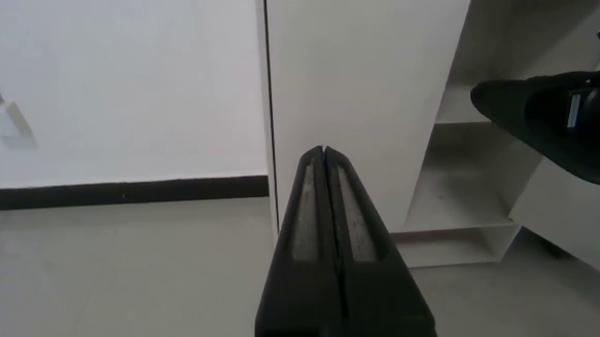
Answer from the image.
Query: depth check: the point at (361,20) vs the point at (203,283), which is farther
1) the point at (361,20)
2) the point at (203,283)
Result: 2
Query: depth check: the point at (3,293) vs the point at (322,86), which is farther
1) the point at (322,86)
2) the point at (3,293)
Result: 2
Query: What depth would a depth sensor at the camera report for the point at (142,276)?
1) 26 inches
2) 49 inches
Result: 1
